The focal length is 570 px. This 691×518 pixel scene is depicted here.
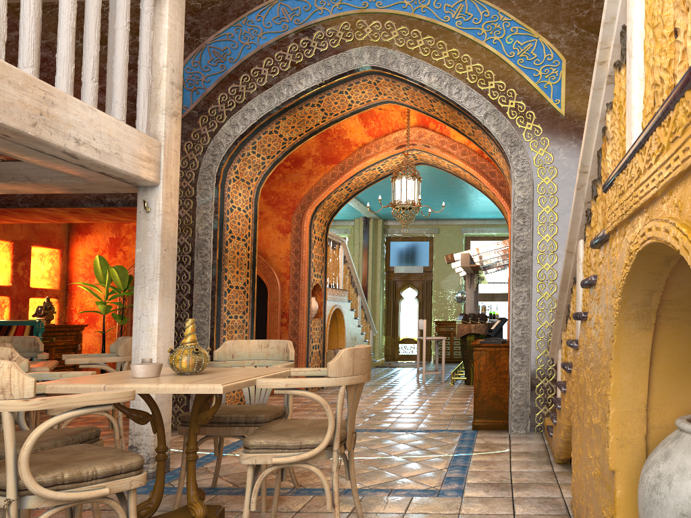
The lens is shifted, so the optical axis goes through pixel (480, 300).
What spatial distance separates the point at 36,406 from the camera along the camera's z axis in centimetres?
242

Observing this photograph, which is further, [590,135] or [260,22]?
[260,22]

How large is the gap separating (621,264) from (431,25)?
5.73 m

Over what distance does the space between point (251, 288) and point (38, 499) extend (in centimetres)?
574

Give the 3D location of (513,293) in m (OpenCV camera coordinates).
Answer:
(0.34, -0.08, 6.76)

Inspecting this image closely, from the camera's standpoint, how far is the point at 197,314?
687cm

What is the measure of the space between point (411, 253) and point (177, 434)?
11.9m

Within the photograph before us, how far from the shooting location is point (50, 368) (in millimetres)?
4797

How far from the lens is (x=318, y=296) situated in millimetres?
11067

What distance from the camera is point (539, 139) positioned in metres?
6.91

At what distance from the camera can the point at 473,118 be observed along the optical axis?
6.94 metres

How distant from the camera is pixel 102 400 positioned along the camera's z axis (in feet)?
8.46

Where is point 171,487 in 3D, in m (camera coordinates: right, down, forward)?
(-2.46, 1.49, 4.57)

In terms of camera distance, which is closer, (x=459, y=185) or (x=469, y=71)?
(x=469, y=71)

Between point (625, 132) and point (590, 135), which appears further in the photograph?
point (590, 135)

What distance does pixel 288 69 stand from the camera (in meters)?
7.05

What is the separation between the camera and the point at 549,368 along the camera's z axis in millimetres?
6805

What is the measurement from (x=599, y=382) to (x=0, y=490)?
2.71 m

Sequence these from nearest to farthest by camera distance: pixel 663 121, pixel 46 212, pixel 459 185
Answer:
pixel 663 121 < pixel 46 212 < pixel 459 185

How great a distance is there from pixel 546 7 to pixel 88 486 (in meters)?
6.67

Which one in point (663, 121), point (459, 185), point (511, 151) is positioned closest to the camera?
point (663, 121)

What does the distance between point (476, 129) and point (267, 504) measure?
5.00 metres

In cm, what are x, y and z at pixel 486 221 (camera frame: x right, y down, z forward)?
(4, -244, 1785)
